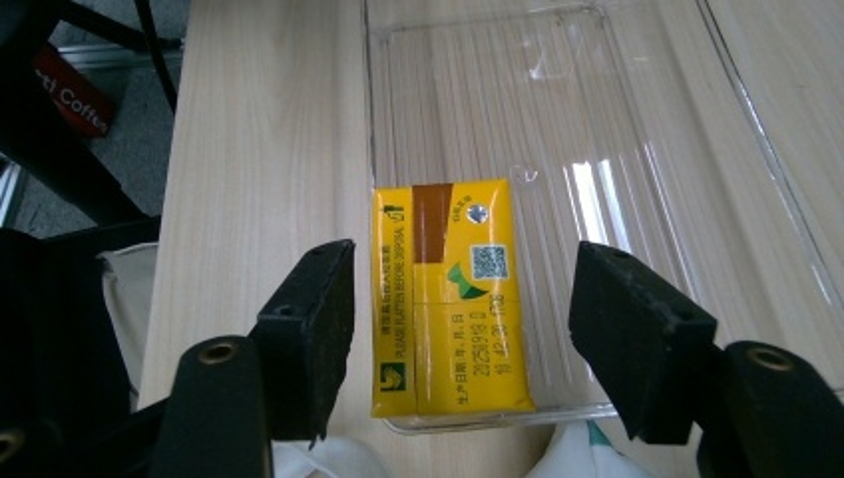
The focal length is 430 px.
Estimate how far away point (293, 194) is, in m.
0.259
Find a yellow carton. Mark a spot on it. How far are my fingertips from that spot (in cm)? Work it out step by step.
Where the fingertips would meet: pixel (455, 264), depth ≈ 11.2 cm
Yellow carton: pixel (446, 311), depth ≈ 11.2 cm
Forward = object depth - fingertip depth = 11.2 - 11.2 = 0.0 cm
Right of the fingertips ≈ -0.2 cm
Down from the fingertips ≈ 1.2 cm
Distance = sqrt(forward^2 + right^2 + down^2) = sqrt(0.0^2 + (-0.2)^2 + 1.2^2) = 1.2 cm
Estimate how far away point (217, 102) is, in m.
0.288
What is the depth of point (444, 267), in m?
0.116
